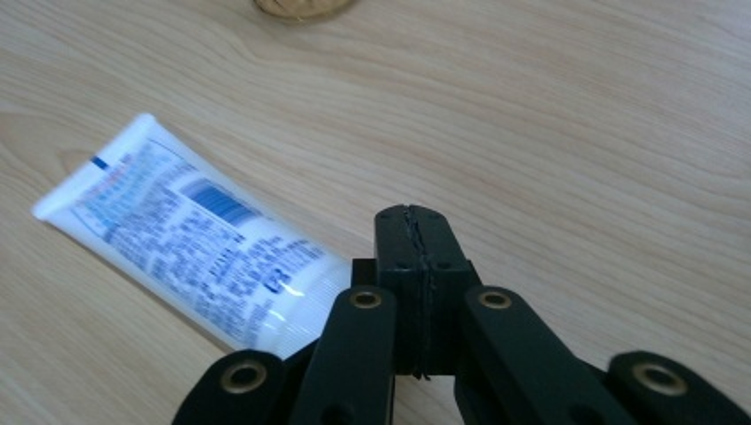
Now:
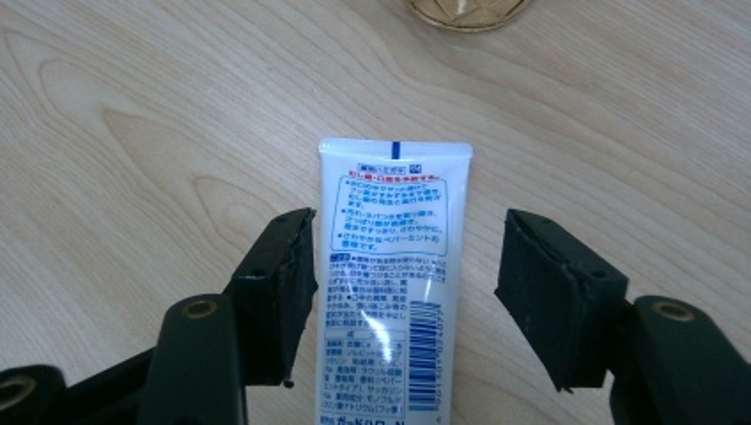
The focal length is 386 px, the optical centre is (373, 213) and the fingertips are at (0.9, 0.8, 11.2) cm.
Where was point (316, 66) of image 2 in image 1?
[181, 61]
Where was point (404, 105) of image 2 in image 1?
[254, 77]
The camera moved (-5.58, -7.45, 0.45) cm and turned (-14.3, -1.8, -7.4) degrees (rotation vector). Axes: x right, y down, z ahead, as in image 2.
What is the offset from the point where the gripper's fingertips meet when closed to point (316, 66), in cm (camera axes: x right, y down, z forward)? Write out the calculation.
In image 1: (181, 61)
Lens distortion: small
Corrected for the turn = (181, 61) rotated by (14.3, 1.8, 7.4) degrees = (198, -89)
Parallax in y = -89 - 66 = -155 px
Pixels from centre = -89 - 213 = -302 px
Depth = (focal length * move down - pixels from centre * move ahead) / parallax = (386 * (-7.45) - (-302) * 0.45) / (-155) = (-2875.7 - (-135.9)) / (-155) = -2739.8 / (-155) = 17.7 cm
Right of the camera = (x - centre x) * depth / focal length = (316 - 373) * 17.7 / 386 = -2.6 cm
Down from the camera = (y - centre y) * depth / focal length = (66 - 213) * 17.7 / 386 = -6.7 cm
Offset = (right, down, depth) - fingertips = (-2.6, -6.7, 17.7) - (0.9, 0.8, 11.2) = (-3.5, -7.5, 6.5) cm
Would the fingertips close on that exact spot? no
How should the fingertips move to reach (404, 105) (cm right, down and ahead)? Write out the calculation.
In image 1: (254, 77)
Lens distortion: small
Corrected for the turn = (254, 77) rotated by (14.3, 1.8, 7.4) degrees = (279, -59)
Parallax in y = -59 - 105 = -164 px
Pixels from centre = -59 - 213 = -272 px
Depth = (focal length * move down - pixels from centre * move ahead) / parallax = (386 * (-7.45) - (-272) * 0.45) / (-164) = (-2875.7 - (-122.4)) / (-164) = -2753.3 / (-164) = 16.8 cm
Right of the camera = (x - centre x) * depth / focal length = (404 - 373) * 16.8 / 386 = 1.3 cm
Down from the camera = (y - centre y) * depth / focal length = (105 - 213) * 16.8 / 386 = -4.7 cm
Offset = (right, down, depth) - fingertips = (1.3, -4.7, 16.8) - (0.9, 0.8, 11.2) = (0.4, -5.5, 5.6) cm
Would the fingertips close on that exact spot? no
